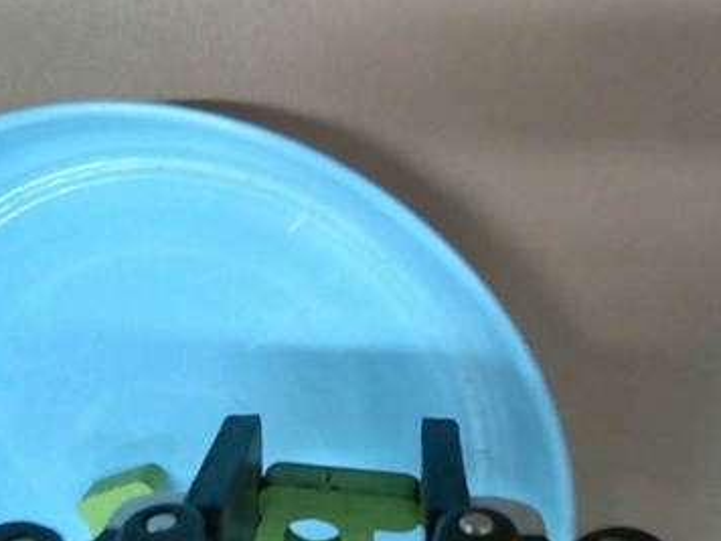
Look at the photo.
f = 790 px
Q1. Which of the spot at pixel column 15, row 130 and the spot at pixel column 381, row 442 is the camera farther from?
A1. The spot at pixel column 381, row 442.

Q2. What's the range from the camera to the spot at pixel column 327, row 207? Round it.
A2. 18 cm.

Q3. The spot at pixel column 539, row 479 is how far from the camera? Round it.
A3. 18 cm.

